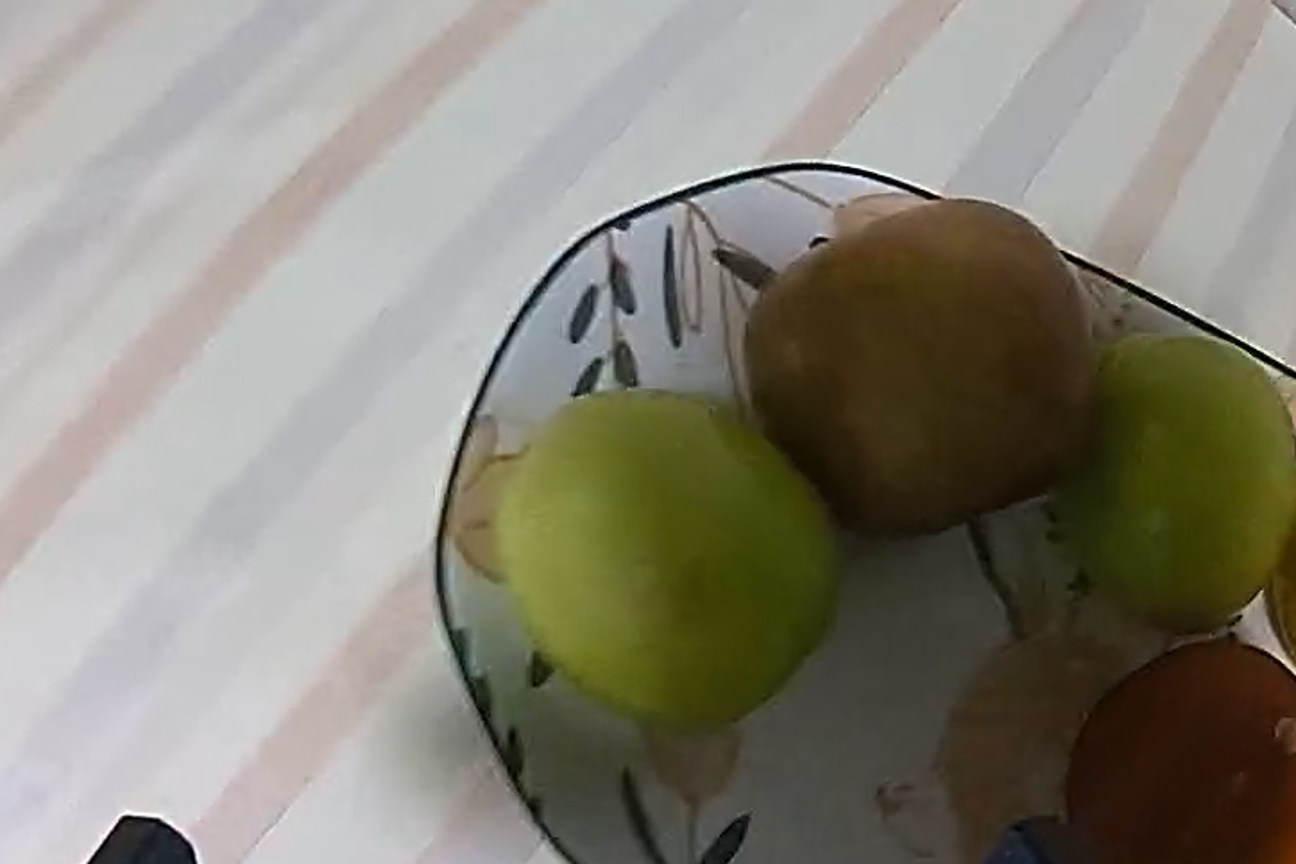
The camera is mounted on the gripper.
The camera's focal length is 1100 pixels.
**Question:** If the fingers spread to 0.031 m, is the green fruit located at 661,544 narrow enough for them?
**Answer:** No

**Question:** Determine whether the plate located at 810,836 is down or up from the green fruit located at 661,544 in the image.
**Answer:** Down

